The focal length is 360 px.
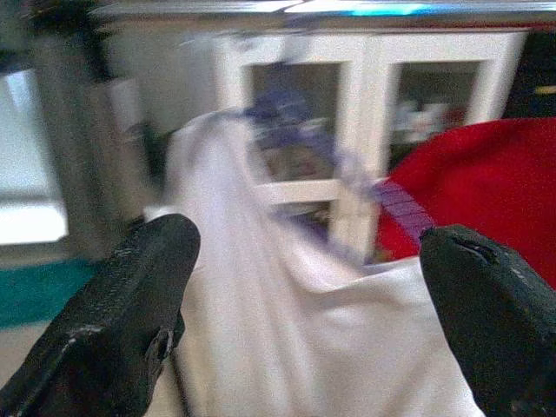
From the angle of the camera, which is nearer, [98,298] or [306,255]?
[98,298]

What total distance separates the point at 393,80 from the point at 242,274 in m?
0.698

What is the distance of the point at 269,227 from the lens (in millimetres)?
315

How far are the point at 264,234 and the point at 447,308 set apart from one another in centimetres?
24.1

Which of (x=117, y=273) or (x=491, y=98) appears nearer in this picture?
(x=117, y=273)

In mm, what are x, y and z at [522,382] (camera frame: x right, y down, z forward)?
(43, 32, 64)

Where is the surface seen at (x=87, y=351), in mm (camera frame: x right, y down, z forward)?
(-32, 23, 57)

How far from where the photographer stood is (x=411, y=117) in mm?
929

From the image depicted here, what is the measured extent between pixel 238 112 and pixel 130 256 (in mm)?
255

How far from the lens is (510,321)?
6.7 cm

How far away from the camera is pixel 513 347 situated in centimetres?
6.6

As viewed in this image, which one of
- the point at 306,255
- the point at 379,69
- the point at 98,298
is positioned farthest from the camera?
the point at 379,69

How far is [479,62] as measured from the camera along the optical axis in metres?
0.871

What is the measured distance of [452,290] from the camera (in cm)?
8.6

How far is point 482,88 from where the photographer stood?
0.909 m

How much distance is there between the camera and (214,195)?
0.360 m

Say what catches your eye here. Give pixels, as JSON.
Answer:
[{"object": "purple hanger", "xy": [295, 130]}]
